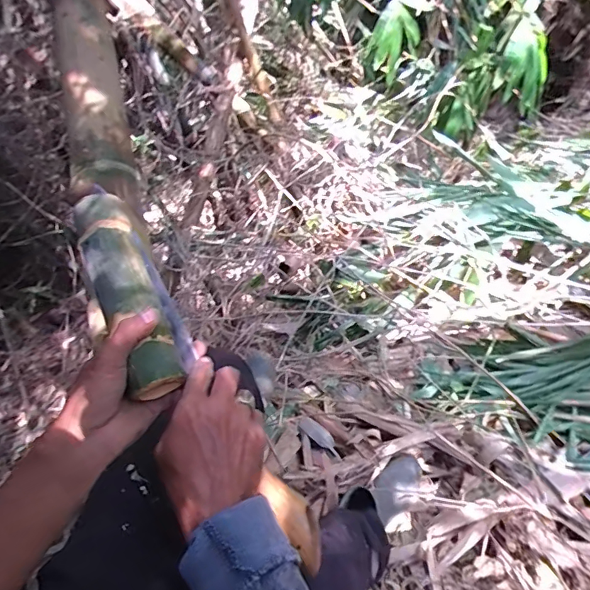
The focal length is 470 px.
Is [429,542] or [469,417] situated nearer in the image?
[429,542]

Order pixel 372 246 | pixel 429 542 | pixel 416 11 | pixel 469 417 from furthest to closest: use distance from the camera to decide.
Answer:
pixel 416 11, pixel 372 246, pixel 469 417, pixel 429 542

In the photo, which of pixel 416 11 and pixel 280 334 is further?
pixel 416 11

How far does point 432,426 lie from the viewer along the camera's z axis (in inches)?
48.56

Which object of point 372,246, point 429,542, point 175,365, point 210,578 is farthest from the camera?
point 372,246

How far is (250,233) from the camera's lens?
1.882 metres

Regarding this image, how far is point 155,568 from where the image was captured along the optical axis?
1.395 ft

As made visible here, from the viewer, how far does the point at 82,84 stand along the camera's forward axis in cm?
73.4

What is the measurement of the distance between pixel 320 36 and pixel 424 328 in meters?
1.675

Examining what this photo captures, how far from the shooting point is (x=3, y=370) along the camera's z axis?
7.762 feet

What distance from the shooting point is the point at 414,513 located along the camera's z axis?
1146mm

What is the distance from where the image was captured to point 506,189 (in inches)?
66.21

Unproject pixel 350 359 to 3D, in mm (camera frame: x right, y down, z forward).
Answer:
(189, 222, 1611)

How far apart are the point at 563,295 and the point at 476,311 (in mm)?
270

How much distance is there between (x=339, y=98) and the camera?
2599 mm

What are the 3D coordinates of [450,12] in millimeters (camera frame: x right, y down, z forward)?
(771, -1401, 2320)

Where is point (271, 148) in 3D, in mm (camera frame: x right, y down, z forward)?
(-101, -630, 2008)

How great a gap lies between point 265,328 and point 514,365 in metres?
0.828

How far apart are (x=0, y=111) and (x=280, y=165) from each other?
131.3 centimetres

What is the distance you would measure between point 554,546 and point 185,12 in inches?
91.71

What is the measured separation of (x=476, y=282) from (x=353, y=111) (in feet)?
5.004

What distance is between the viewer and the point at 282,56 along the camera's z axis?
100.24 inches

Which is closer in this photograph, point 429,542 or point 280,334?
point 429,542
